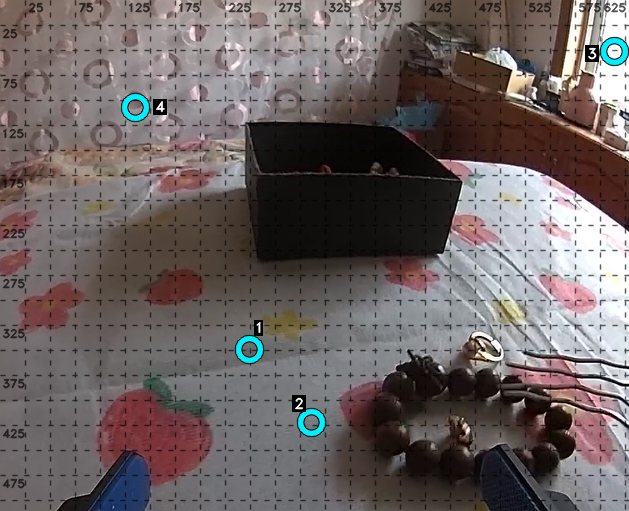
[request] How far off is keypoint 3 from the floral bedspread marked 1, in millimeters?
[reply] 2221 mm
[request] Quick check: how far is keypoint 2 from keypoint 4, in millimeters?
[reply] 2048 mm
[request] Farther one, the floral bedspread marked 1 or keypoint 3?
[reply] Keypoint 3
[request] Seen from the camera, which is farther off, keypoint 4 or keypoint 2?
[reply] Keypoint 4
